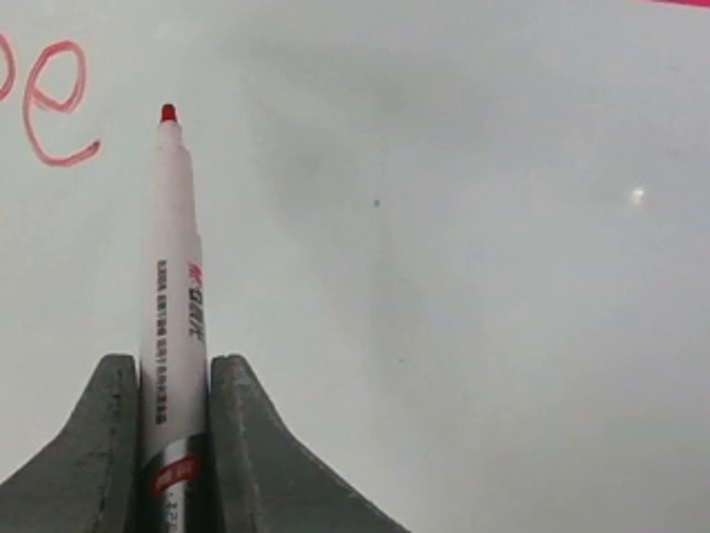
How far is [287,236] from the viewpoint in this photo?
0.230 meters

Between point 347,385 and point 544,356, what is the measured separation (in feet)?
0.164

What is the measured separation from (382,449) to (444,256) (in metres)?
0.065

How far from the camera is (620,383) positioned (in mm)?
239

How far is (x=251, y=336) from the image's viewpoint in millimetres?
250

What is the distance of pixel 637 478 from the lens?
0.254m

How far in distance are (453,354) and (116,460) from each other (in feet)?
0.499

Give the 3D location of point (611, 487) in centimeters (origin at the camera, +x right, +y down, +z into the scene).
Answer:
(6.3, 5.6, 25.8)

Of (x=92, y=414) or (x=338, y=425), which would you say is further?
(x=338, y=425)

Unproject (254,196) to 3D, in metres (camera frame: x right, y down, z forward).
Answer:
(-0.024, -0.016, 0.225)

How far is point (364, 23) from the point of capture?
0.197m

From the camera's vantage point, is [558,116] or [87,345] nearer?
[558,116]

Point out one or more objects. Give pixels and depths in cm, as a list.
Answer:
- red marker [171,243]: 14.6 cm

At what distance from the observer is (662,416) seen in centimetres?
24.2

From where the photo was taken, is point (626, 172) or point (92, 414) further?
point (626, 172)

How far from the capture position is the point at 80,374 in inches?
10.55

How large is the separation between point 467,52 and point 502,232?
0.140ft

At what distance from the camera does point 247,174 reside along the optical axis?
8.74 inches
